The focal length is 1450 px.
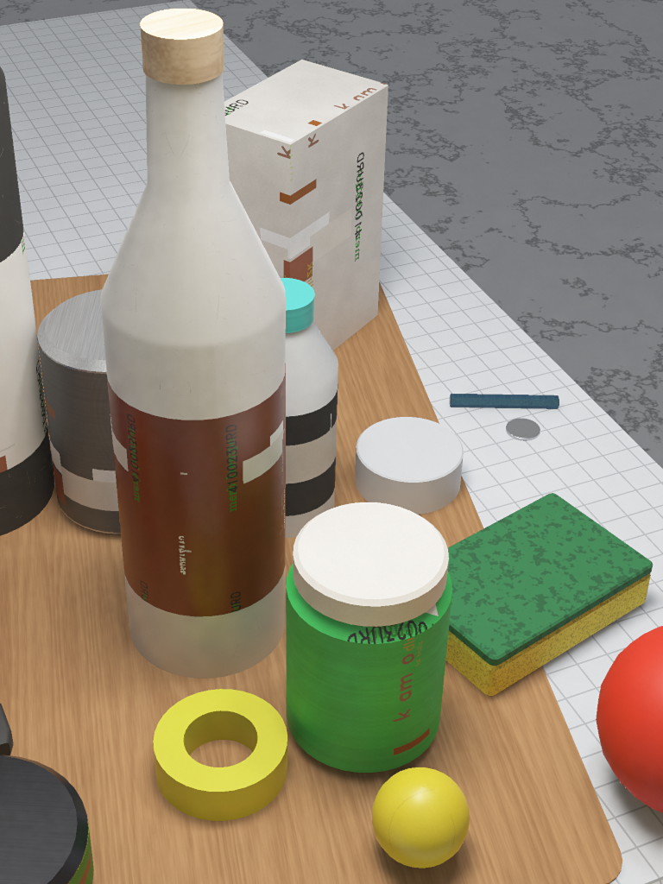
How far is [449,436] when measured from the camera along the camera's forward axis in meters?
0.793

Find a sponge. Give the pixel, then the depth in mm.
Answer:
[536, 590], 691 mm

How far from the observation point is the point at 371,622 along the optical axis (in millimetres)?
577

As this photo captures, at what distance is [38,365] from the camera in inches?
29.04

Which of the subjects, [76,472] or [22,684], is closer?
[22,684]

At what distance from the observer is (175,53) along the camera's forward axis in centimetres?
51.8

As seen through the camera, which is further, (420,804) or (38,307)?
(38,307)

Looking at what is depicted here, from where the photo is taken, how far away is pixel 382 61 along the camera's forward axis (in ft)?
9.414

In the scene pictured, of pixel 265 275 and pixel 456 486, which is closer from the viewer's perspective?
pixel 265 275

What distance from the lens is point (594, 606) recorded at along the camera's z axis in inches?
27.17

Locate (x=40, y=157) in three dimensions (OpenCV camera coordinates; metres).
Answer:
(-0.223, -0.218, 1.108)

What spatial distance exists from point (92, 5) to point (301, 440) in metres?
2.580

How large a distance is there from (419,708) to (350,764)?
40 mm

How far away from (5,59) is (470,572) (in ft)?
2.521

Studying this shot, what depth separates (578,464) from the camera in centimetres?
81.6

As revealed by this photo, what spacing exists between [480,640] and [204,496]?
0.489 ft

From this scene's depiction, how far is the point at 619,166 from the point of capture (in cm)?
252.2

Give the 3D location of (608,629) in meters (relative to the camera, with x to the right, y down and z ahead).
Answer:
(0.136, 0.092, 0.711)
